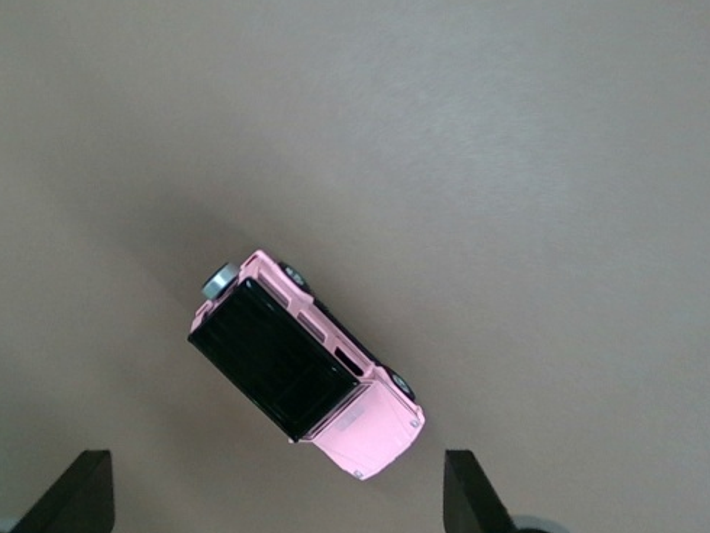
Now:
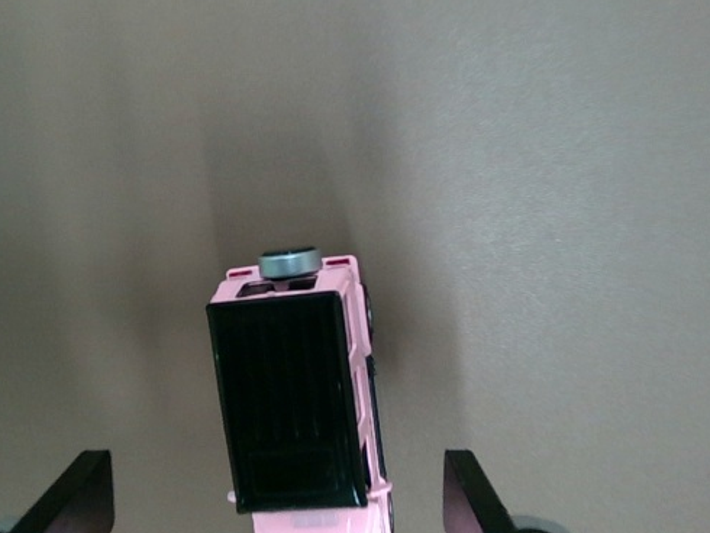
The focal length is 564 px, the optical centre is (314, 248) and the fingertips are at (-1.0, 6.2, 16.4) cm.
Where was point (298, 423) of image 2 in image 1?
[286, 365]
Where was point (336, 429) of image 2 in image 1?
[308, 352]
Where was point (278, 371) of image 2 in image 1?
[253, 344]
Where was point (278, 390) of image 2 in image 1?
[261, 354]
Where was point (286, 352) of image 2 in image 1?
[248, 330]
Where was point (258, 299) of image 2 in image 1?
[211, 313]
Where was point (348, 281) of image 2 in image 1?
[258, 266]
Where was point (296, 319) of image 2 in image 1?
[238, 307]
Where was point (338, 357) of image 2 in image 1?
[277, 311]
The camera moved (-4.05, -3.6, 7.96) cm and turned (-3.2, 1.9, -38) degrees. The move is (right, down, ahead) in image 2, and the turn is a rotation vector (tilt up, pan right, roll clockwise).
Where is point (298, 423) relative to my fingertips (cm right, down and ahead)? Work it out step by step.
Match in image 1: (286, 365)
Lens distortion: small
Without the rotation = (286, 365) rotated by (3.2, -1.9, 38) degrees = (213, 287)
Shift in y = 287 - 423 = -136 px
Pixels from centre = 287 - 248 = 39 px
Depth = (focal length × move down - pixels from centre × move ahead) / shift = (564 × (-3.6) - 39 × 7.96) / (-136) = (-2030.4 - 310.44) / (-136) = -2340.84 / (-136) = 17.2 cm
Right of the camera = (x - centre x) × depth / focal length = (298 - 314) × 17.2 / 564 = -0.5 cm
Down from the camera = (y - centre y) × depth / focal length = (423 - 248) × 17.2 / 564 = 5.3 cm
From the fingertips = (right, down, depth) - fingertips = (-0.5, 5.3, 17.2) - (-1.0, 6.2, 16.4) = (0.5, -0.9, 0.8) cm
Between the fingers? maybe
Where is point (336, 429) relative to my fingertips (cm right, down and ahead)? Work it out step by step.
Match in image 1: (308, 352)
Lens distortion: small
Without the rotation = (308, 352) rotated by (3.2, -1.9, 38) degrees = (238, 291)
Shift in y = 291 - 429 = -138 px
Pixels from centre = 291 - 248 = 43 px
Depth = (focal length × move down - pixels from centre × move ahead) / shift = (564 × (-3.6) - 43 × 7.96) / (-138) = (-2030.4 - 342.28) / (-138) = -2372.68 / (-138) = 17.2 cm
Right of the camera = (x - centre x) × depth / focal length = (336 - 314) × 17.2 / 564 = 0.7 cm
Down from the camera = (y - centre y) × depth / focal length = (429 - 248) × 17.2 / 564 = 5.5 cm
From the fingertips = (right, down, depth) - fingertips = (0.7, 5.5, 17.2) - (-1.0, 6.2, 16.4) = (1.7, -0.7, 0.8) cm
Between the fingers? maybe
